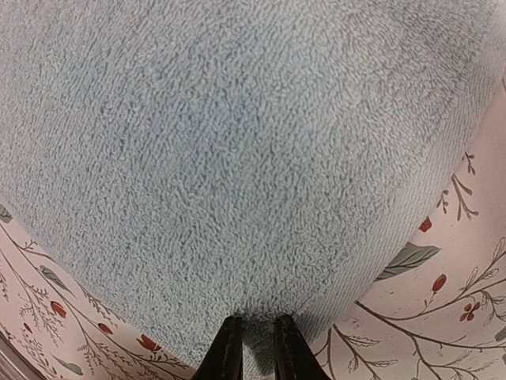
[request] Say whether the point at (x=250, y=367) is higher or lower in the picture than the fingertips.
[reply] lower
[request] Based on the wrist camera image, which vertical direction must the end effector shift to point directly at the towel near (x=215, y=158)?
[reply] up
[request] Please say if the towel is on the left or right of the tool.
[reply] left
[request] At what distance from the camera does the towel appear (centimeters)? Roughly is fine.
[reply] 8 cm
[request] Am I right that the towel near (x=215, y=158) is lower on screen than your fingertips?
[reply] no
